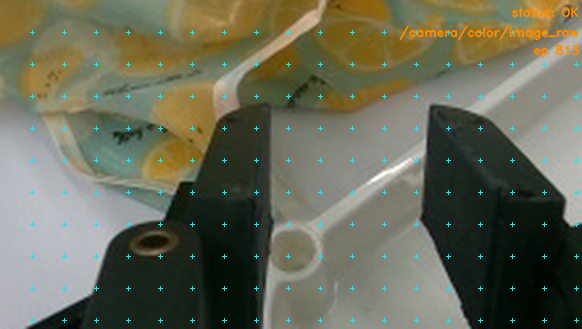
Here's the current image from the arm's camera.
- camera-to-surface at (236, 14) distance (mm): 181
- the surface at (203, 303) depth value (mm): 65
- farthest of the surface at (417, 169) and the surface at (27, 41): surface at (27, 41)
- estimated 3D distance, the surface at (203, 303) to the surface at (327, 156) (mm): 150
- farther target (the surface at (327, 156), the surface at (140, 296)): surface at (327, 156)
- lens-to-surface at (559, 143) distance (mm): 204
